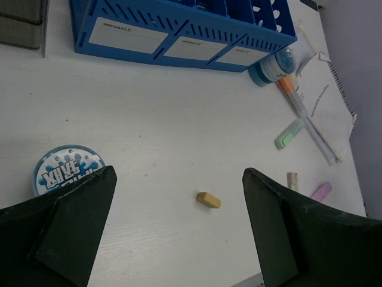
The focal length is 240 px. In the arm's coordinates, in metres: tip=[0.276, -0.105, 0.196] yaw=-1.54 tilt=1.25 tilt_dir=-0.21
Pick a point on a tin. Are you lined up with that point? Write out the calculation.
Tin: at (62, 166)
Spot straight below the gripper: (101, 192)
Gap right in the picture ≈ -0.055 m
Gap up in the picture ≈ 0.015 m
Picture right, in the arm's axes = (cos(yaw), sin(yaw)) = (cos(-1.54), sin(-1.54)) = (0.031, -1.000)
Picture up, in the arm's axes = (-sin(yaw), cos(yaw)) = (1.000, 0.031)
Move = gap right · picture right + gap up · picture up = -0.055 · (0.031, -1.000) + 0.015 · (1.000, 0.031) = (0.013, 0.055) m
New position = tip + move = (0.276, -0.105) + (0.013, 0.055) = (0.289, -0.050) m
Length of the move = √(0.013² + 0.055²) = 0.057 m
Lined up (within 0.02 m)? 0.057 ≥ 0.02, so no
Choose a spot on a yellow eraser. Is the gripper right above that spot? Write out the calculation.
Yellow eraser: at (209, 200)
Spot straight below the gripper: (101, 192)
Gap right in the picture ≈ 0.152 m
Gap up in the picture ≈ -0.005 m
Picture right, in the arm's axes = (cos(yaw), sin(yaw)) = (cos(-1.54), sin(-1.54)) = (0.031, -1.000)
Picture up, in the arm's axes = (-sin(yaw), cos(yaw)) = (1.000, 0.031)
Move = gap right · picture right + gap up · picture up = 0.152 · (0.031, -1.000) + (-0.005) · (1.000, 0.031) = (0.000, -0.152) m
New position = tip + move = (0.276, -0.105) + (0.000, -0.152) = (0.276, -0.257) m
Length of the move = √(0.000² + (-0.152)²) = 0.152 m
Lined up (within 0.02 m)? 0.152 ≥ 0.02, so no
